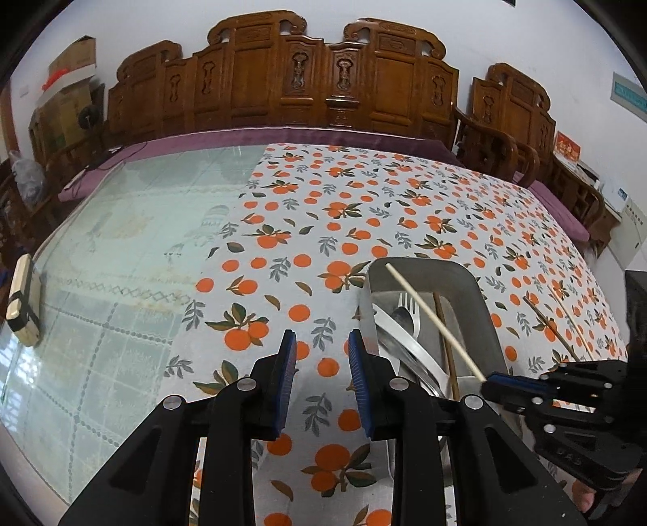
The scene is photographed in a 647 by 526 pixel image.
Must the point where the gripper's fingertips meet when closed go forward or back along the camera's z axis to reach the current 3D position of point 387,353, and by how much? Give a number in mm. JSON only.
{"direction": "forward", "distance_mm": 89}

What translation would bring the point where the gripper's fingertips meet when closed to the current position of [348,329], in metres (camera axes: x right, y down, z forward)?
(0.026, 0.020, 0.117)

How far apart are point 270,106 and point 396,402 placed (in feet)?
4.327

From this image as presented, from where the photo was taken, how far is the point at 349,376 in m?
0.214

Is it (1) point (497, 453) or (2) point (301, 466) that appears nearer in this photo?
(1) point (497, 453)

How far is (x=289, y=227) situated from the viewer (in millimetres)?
347

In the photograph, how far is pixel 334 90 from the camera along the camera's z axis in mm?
968

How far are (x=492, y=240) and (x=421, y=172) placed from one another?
0.249m

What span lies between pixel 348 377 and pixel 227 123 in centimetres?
132.1

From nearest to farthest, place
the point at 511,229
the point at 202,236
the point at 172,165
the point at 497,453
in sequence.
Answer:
1. the point at 497,453
2. the point at 202,236
3. the point at 511,229
4. the point at 172,165

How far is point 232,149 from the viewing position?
550 mm

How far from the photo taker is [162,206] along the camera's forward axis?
0.385 m

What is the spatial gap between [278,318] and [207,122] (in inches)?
51.13

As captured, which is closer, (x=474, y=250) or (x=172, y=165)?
(x=474, y=250)

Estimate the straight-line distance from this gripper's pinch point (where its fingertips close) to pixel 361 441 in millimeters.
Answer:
119

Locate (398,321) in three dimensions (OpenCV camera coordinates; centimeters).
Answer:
(7.4, 4.6, 23.5)

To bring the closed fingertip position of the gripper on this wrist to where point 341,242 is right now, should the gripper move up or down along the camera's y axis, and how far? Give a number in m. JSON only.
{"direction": "up", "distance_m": 0.078}

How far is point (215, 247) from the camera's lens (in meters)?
0.310

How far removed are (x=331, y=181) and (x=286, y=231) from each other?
168 millimetres

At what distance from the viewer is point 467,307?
0.240 meters

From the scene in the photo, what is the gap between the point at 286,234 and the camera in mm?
337

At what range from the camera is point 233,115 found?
40.50 inches

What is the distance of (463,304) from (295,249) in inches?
8.51

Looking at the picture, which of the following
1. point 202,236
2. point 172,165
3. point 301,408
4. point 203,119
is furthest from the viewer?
point 203,119

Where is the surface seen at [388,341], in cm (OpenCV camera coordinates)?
(6.0, 6.1, 21.7)

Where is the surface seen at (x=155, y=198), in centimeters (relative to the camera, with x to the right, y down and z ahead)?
(-34.0, -15.6, 40.5)

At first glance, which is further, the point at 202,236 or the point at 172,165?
the point at 172,165
